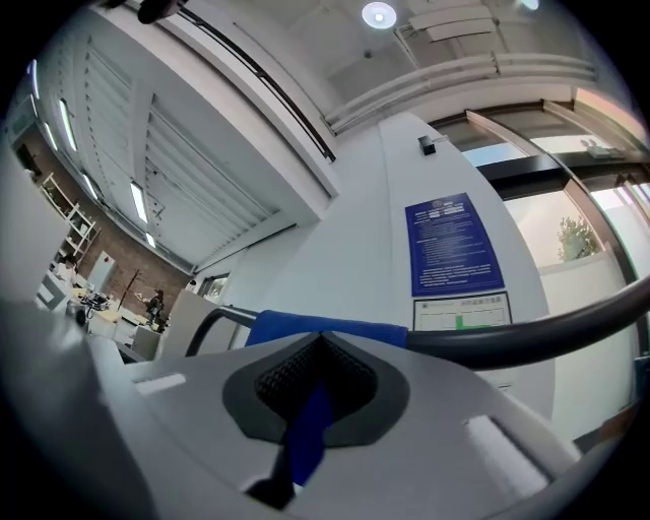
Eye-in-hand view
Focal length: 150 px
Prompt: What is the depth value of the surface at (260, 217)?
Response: around 167 cm

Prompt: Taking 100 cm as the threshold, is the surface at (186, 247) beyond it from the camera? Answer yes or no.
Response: yes

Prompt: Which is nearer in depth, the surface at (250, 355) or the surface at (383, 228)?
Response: the surface at (250, 355)

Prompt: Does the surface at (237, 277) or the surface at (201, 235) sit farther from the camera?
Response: the surface at (201, 235)

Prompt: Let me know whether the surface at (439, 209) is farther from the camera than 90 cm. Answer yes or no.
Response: no

